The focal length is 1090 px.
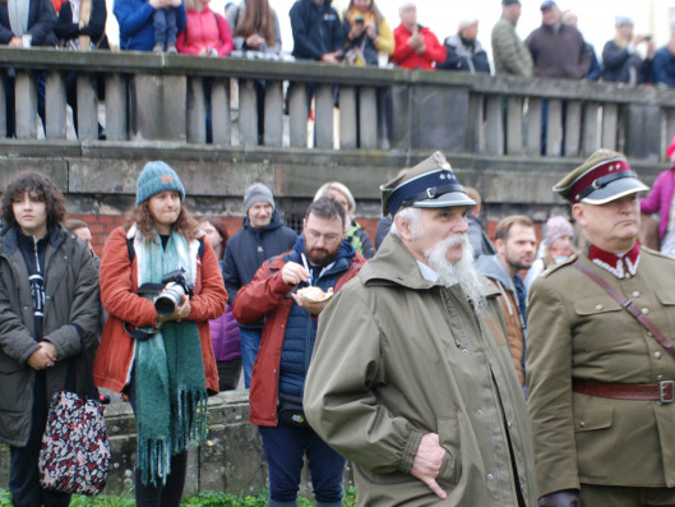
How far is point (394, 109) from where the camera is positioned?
11.5 m

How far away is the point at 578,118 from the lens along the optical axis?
41.8 feet

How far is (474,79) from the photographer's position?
1181 cm

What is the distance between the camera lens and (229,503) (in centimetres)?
739

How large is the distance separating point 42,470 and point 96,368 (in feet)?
2.17

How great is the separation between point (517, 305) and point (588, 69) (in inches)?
289

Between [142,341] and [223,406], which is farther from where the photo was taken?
[223,406]

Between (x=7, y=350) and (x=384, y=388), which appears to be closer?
(x=384, y=388)

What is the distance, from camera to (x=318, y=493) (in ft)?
19.6

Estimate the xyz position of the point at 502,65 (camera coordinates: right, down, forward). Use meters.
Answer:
(1.88, -2.14, 12.52)

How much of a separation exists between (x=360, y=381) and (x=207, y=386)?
3.02m

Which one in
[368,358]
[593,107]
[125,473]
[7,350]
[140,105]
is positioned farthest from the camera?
[593,107]

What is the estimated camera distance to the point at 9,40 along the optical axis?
1068 centimetres

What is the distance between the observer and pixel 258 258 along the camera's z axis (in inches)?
309

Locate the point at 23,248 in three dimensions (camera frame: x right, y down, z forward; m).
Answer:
(-1.76, -0.02, 6.26)

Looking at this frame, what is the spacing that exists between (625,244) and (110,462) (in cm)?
441

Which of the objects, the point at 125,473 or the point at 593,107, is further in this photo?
the point at 593,107

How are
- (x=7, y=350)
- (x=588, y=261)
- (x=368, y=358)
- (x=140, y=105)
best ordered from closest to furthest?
(x=368, y=358)
(x=588, y=261)
(x=7, y=350)
(x=140, y=105)

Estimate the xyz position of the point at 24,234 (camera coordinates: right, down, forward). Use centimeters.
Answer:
(-176, -10, 628)

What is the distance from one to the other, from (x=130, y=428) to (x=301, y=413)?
188 cm

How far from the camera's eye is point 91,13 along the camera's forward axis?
11.3m

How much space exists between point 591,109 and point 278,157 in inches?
162

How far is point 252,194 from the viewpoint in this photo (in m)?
8.10
